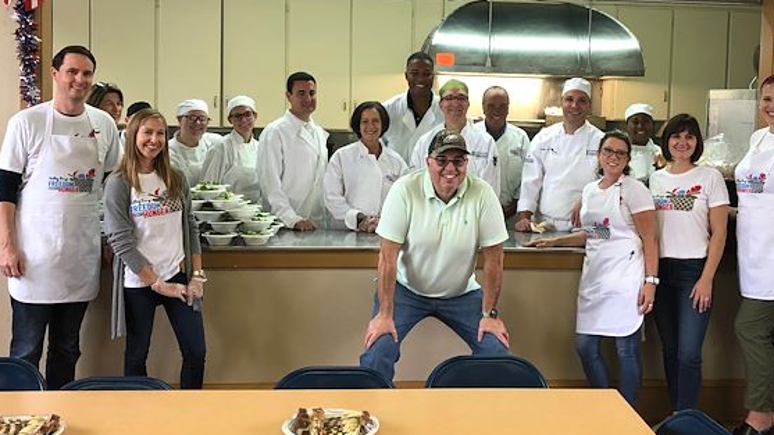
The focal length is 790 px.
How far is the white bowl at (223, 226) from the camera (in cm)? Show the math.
Opposite edges: (209, 223), (240, 222)
Actual size: about 14.9 cm
Size in pixels = sqrt((240 - 209)^2 + (223 - 222)^2) = 31 px
Depth = focal length * actual size / size in pixels = 790 * 14.9 / 31 = 379.7 cm
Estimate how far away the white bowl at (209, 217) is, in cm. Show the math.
Opposite edges: (193, 213), (225, 213)
Actual size: about 15.0 cm
Size in pixels = 225 - 193 = 32 px
Depth = focal length * actual size / size in pixels = 790 * 15.0 / 32 = 370.3 cm
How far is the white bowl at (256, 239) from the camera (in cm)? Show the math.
Opposite edges: (239, 235), (274, 234)
Actual size: about 16.7 cm
Size in pixels = sqrt((274 - 239)^2 + (235 - 234)^2) = 35 px
Depth = focal length * actual size / size in pixels = 790 * 16.7 / 35 = 376.9 cm
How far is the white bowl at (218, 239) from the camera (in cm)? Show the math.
Opposite edges: (203, 234), (236, 236)
Actual size: about 15.7 cm
Size in pixels = sqrt((236 - 203)^2 + (236 - 234)^2) = 33 px
Depth = focal length * actual size / size in pixels = 790 * 15.7 / 33 = 375.8 cm
